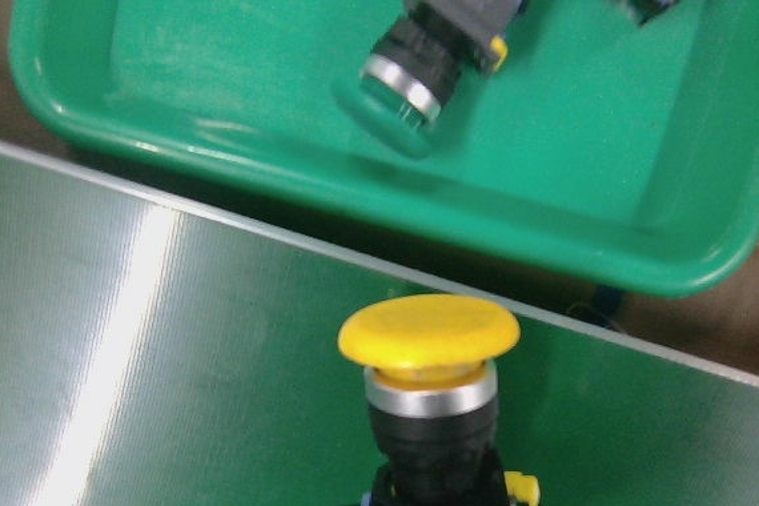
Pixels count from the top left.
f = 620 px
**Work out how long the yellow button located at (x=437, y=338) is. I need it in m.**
Looks like 0.039 metres.

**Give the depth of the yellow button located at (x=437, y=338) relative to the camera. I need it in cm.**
Estimated at 13.2 centimetres.

